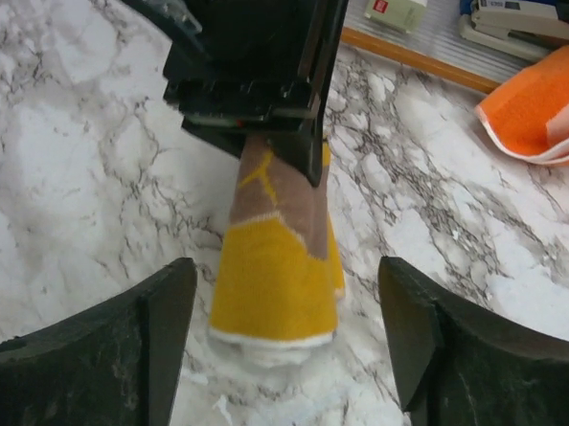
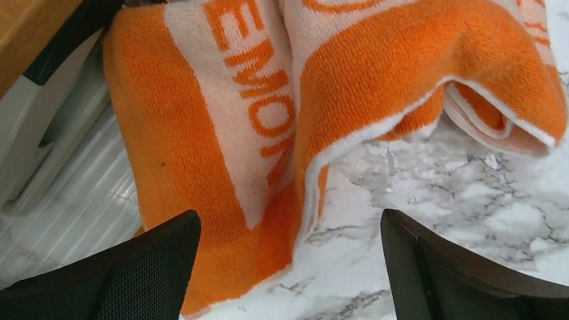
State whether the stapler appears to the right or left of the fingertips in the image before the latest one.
right
